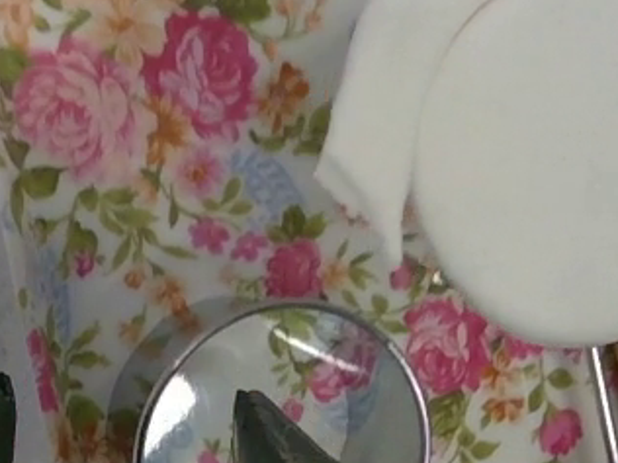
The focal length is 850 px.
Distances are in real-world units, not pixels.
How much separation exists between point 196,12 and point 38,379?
98 millimetres

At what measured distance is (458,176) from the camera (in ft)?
0.481

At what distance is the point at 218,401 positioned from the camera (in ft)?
0.704

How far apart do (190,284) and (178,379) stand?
24mm

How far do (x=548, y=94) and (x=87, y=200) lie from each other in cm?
10.5

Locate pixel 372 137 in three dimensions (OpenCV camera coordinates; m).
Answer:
(0.009, -0.015, 0.141)

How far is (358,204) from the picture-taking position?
144 millimetres

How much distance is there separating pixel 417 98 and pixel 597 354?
6.10 inches

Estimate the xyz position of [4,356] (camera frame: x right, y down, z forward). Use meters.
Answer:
(-0.073, 0.030, 0.192)

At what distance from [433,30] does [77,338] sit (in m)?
0.109

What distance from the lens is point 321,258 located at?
228 millimetres

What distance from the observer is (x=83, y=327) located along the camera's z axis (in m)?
0.199

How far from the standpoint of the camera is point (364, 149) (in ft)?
0.463

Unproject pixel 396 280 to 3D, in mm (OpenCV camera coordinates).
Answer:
(22, 14, 239)

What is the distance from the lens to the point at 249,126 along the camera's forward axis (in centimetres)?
21.9

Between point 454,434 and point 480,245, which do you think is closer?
point 480,245

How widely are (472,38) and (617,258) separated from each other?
45mm

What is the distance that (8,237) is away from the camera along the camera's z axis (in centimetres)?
19.3

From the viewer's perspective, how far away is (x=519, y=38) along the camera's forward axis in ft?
0.478

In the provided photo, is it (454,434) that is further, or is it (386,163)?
(454,434)
